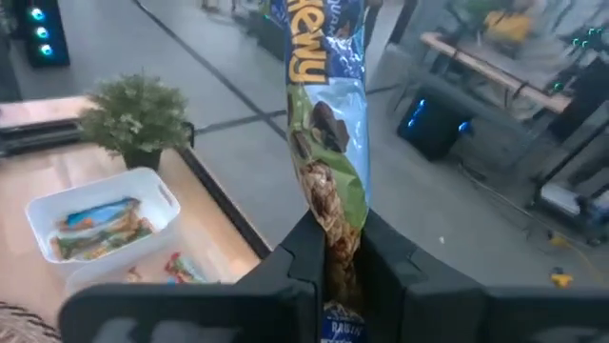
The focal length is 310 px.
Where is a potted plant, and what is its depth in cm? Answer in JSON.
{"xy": [138, 113], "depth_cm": 54.9}
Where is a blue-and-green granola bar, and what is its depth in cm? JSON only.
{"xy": [327, 113], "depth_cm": 8.3}
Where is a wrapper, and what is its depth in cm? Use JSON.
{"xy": [343, 328], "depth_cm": 8.3}
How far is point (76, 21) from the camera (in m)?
2.933
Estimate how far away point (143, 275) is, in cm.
51.8
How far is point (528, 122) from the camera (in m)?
2.876
